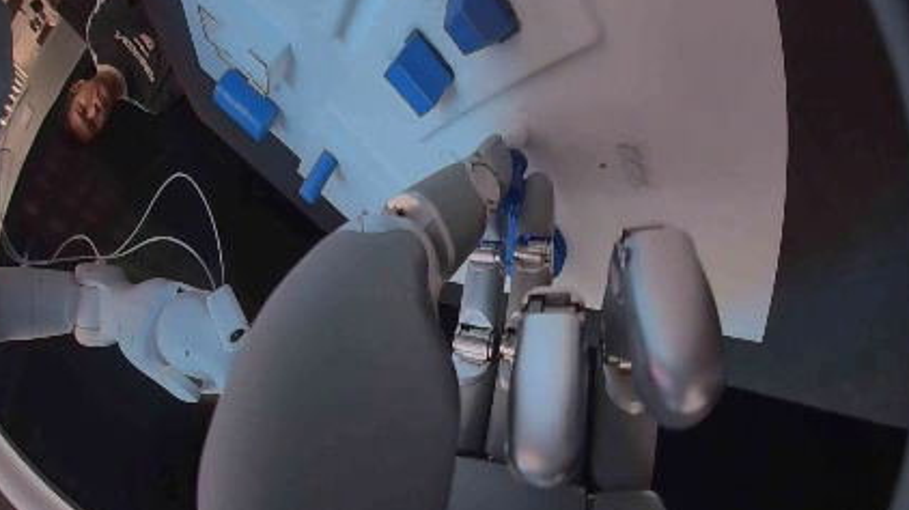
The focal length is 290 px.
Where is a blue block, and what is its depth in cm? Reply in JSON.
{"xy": [418, 69], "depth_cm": 9.8}
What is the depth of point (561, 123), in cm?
10.3
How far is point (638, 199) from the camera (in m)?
0.106
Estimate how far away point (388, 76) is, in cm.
10.1
